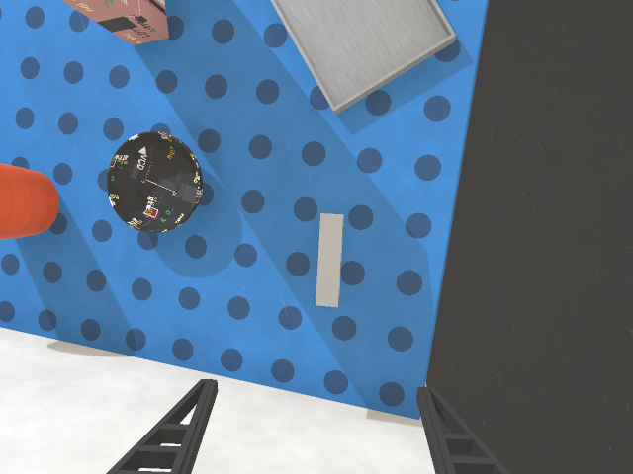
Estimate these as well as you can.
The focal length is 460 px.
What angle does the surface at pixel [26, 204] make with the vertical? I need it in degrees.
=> 2°.
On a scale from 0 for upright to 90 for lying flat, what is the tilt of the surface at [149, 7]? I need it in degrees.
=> 0°.
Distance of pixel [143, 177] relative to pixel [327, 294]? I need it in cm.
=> 21 centimeters.
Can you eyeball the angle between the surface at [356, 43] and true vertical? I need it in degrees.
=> 90°.
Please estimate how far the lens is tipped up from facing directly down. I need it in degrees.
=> 11°.
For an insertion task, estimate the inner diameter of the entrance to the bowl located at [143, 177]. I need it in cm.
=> 9 centimeters.
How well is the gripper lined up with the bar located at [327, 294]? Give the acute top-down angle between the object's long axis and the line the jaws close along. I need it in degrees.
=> 89°.
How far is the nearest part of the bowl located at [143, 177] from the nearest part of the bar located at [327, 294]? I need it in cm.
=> 11 centimeters.
